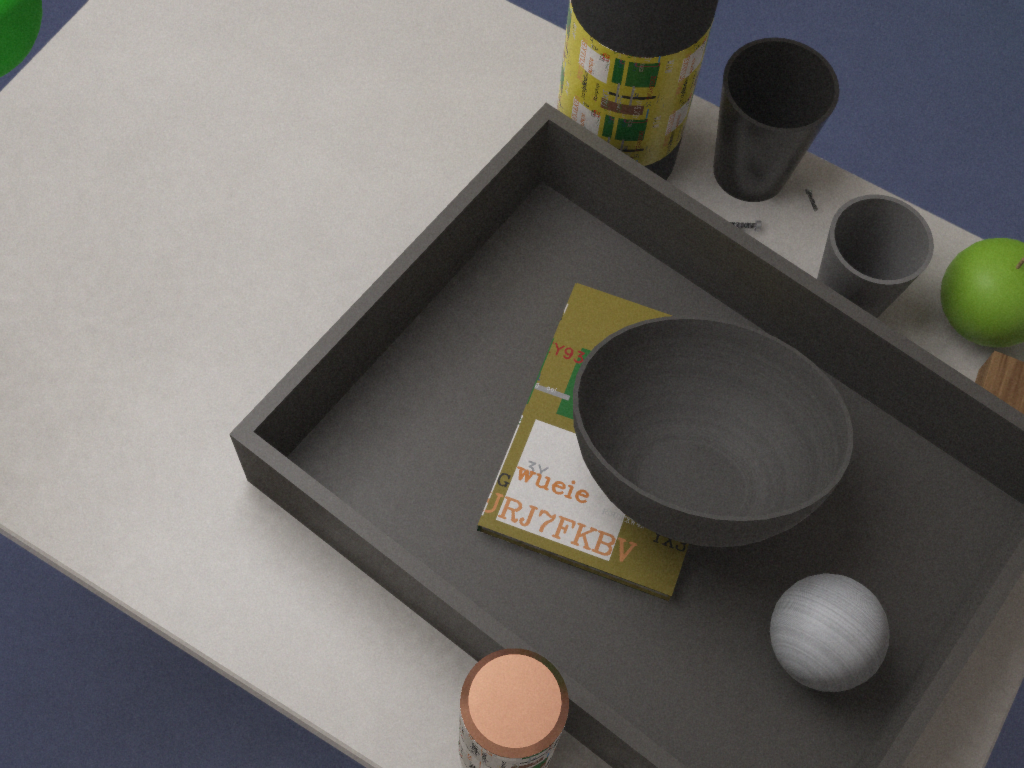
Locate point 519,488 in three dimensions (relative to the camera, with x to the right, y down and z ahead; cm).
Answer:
(0.5, 6.4, 81.4)

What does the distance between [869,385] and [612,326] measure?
168 mm

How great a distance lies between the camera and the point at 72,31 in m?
0.965

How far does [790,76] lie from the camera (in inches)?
34.90

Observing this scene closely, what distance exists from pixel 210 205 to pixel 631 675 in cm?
42.3

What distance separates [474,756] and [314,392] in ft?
0.805

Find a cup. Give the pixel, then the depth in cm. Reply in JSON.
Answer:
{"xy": [875, 251], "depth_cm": 87.5}

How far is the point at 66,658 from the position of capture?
4.580 feet

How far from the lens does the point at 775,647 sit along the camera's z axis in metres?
0.757

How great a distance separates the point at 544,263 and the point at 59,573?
79.5 cm

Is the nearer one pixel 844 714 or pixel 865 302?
pixel 844 714

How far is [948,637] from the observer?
0.760 m

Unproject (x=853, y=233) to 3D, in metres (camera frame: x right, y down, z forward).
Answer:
(0.222, -0.098, 0.864)

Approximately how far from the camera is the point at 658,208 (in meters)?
0.853

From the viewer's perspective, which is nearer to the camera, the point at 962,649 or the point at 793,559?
the point at 962,649

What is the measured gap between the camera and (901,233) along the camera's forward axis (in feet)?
2.787

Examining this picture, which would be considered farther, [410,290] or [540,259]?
[540,259]

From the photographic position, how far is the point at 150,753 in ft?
4.458
